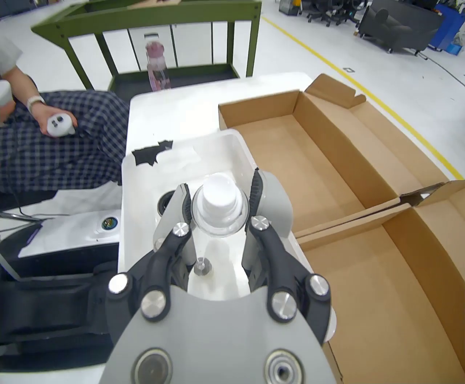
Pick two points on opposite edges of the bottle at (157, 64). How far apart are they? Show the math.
Physical size: about 8.6 cm
Edges: (147, 67), (165, 63)
Size in the image = sqrt((165 - 147)^2 + (67 - 63)^2) = 18 px
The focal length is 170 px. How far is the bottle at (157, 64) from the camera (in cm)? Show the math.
Depth = focal length * physical size / size in the image = 170 * 8.6 / 18 = 81.2 cm
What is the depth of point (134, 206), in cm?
25.7
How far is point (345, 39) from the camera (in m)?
2.45
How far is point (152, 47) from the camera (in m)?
0.72
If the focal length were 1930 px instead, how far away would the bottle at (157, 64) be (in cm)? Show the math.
Depth = focal length * physical size / size in the image = 1930 * 8.6 / 18 = 922.1 cm
